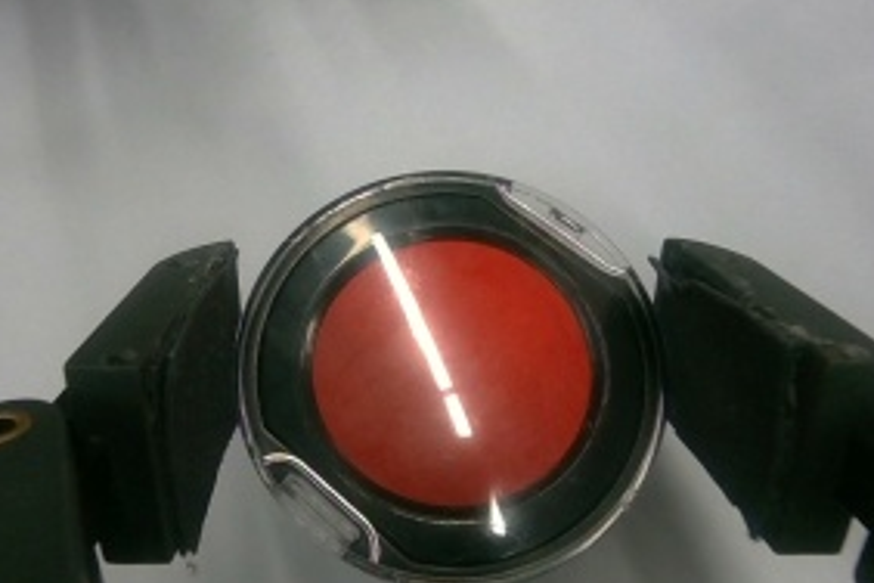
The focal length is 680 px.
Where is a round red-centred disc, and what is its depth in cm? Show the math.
Position in the image: (450, 358)
Opposite edges: (311, 368), (589, 378)
Size in pixels = √((589 - 311)² + (378 - 368)²) = 278 px
Physical size ≈ 3.5 cm
Depth = focal length · physical size / size in pixels = 680 · 3.5 / 278 = 8.6 cm
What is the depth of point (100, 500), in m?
0.070
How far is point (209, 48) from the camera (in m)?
0.190
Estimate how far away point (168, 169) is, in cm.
17.3
